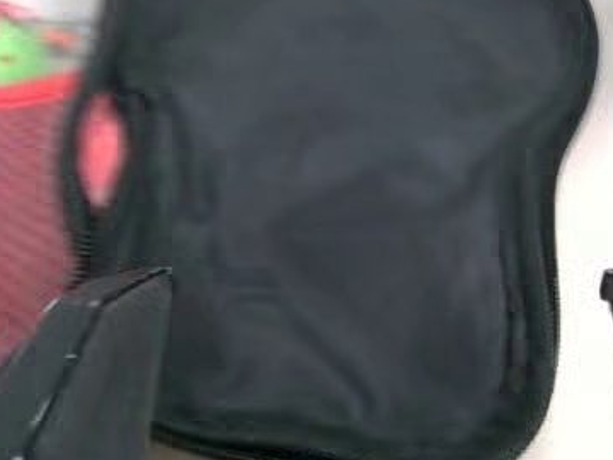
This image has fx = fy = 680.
Prompt: Find the depth of the surface at x=412, y=189.
Response: 189 millimeters

Prompt: Can you tell how far the surface at x=506, y=193 is from the camera?
Response: 190 millimeters

Prompt: How far apart are the surface at x=521, y=454 and the surface at x=305, y=147 in real space, point to point?
Response: 98 millimeters

Prompt: Which object lies further away from the lens, the surface at x=521, y=454 or the surface at x=305, y=147?
Response: the surface at x=305, y=147

Prompt: I'd like to know the distance between the surface at x=412, y=189 and the surface at x=506, y=193.
Response: 27 millimeters

Prompt: what is distance between the surface at x=368, y=239 and the surface at x=487, y=215
Response: 35 millimeters

